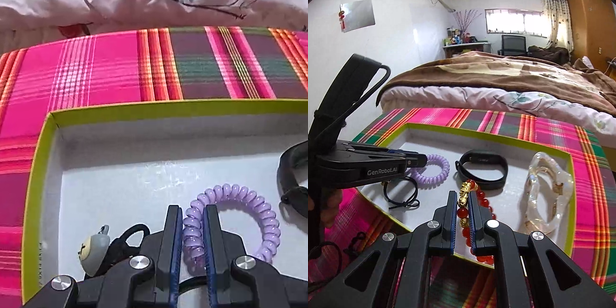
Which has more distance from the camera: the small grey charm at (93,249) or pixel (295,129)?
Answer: pixel (295,129)
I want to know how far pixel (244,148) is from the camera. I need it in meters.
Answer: 0.156 m
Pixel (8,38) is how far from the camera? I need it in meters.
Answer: 0.433 m
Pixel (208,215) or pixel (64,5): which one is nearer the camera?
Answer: pixel (208,215)
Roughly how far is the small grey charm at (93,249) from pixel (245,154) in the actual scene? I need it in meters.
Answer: 0.107 m
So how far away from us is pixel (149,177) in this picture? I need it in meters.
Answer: 0.148 m
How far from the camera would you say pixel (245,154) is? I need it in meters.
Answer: 0.154 m
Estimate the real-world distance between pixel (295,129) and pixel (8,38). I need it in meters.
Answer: 0.539 m
